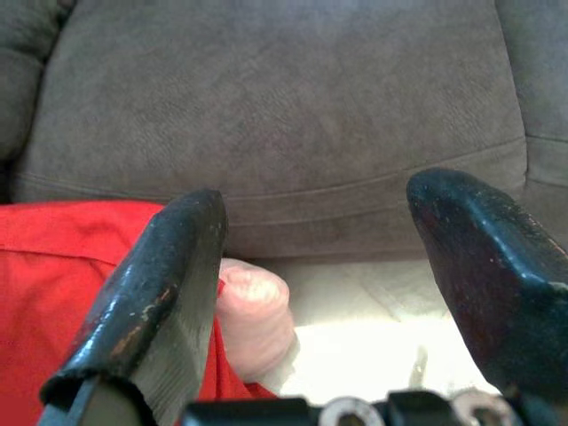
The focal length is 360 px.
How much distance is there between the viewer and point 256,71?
0.334 meters

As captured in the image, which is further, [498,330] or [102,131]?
[102,131]

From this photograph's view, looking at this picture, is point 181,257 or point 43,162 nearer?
point 181,257

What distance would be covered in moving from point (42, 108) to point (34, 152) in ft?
0.146

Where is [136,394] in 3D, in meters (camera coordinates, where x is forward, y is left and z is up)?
(0.056, 0.023, -0.029)

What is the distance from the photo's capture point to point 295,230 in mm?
392

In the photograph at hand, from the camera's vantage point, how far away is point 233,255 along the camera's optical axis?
432 mm

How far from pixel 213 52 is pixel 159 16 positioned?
84 millimetres

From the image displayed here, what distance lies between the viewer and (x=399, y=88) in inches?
13.07

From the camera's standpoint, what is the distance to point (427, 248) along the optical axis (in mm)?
94

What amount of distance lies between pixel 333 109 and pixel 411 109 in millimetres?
73

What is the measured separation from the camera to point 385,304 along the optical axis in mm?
666

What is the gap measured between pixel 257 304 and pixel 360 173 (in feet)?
0.550

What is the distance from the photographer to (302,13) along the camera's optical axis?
1.160 feet

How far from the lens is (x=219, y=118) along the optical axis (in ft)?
1.078

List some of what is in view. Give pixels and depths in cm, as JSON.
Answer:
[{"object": "pillow", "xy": [62, 284], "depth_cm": 22.4}]

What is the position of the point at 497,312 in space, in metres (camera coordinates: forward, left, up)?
(0.064, -0.039, -0.019)

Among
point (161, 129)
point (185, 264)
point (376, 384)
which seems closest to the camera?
point (185, 264)
